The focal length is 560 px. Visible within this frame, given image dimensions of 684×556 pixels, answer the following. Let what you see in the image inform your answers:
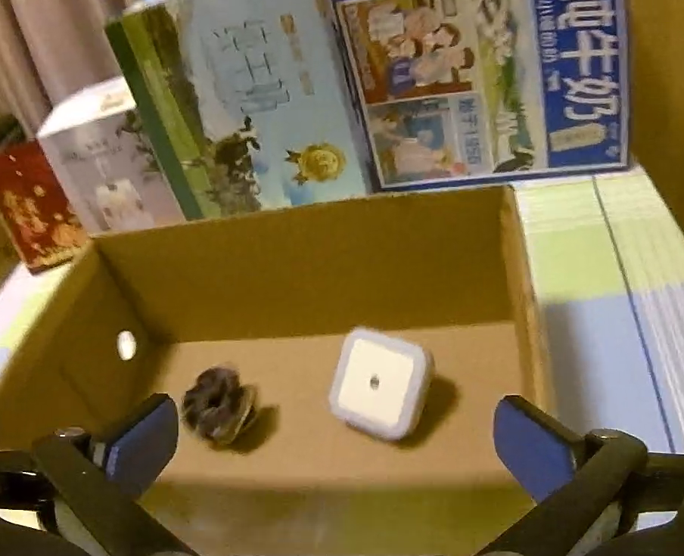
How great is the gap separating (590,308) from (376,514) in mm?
237

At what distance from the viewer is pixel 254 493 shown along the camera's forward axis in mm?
378

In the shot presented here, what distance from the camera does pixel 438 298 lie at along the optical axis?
1.418ft

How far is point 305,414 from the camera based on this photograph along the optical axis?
0.42m

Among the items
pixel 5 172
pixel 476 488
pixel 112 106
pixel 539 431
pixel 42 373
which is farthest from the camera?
pixel 5 172

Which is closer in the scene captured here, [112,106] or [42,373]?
[42,373]

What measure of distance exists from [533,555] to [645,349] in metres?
0.39

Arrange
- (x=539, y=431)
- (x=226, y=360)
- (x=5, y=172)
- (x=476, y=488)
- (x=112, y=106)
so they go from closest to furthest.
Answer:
(x=539, y=431)
(x=476, y=488)
(x=226, y=360)
(x=112, y=106)
(x=5, y=172)

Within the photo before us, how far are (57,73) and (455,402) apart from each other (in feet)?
5.11

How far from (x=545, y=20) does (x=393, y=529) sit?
0.45 metres

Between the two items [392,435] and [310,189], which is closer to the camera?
[392,435]

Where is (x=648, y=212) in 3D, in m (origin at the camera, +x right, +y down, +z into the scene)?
(0.302, -0.063, 0.500)

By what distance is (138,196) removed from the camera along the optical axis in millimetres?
603

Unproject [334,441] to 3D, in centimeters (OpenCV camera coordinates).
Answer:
(-0.6, 11.8, 39.8)

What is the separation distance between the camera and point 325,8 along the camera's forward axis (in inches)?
18.82

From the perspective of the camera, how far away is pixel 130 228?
0.63 meters

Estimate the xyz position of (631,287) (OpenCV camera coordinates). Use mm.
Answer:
(244, 9, 436)

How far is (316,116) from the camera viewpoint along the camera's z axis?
0.53 meters

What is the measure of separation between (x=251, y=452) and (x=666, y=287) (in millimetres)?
363

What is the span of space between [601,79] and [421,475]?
40.8cm

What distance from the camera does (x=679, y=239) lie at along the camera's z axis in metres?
0.46

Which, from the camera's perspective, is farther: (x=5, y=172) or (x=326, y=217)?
(x=5, y=172)

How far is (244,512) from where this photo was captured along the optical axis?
0.37m
